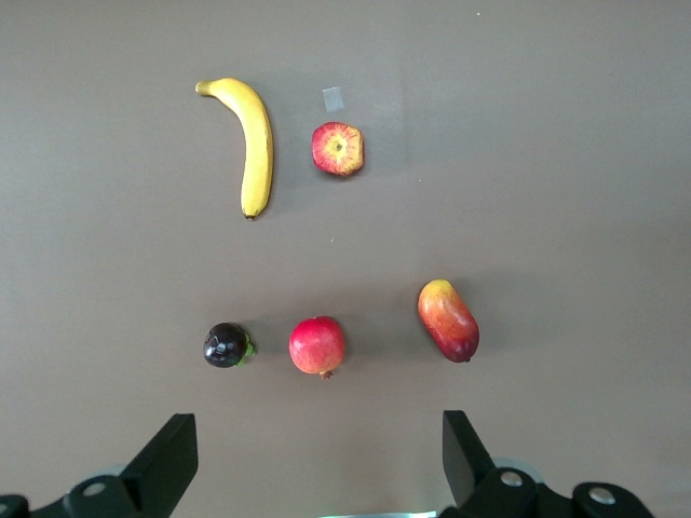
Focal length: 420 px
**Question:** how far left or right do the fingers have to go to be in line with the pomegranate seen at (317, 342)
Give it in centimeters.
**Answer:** It comes to 3 centimeters left.

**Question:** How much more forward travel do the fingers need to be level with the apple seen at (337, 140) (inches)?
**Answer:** 14 inches from the fingertips.

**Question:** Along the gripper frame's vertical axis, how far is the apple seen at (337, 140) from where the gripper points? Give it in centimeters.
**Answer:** The gripper should go 18 centimeters up.

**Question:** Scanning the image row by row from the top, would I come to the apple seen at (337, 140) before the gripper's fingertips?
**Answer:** Yes.

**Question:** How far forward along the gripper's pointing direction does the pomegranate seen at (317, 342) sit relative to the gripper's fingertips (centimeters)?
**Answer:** That'd be 39 centimeters.

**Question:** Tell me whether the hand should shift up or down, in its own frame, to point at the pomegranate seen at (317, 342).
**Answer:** Go down.

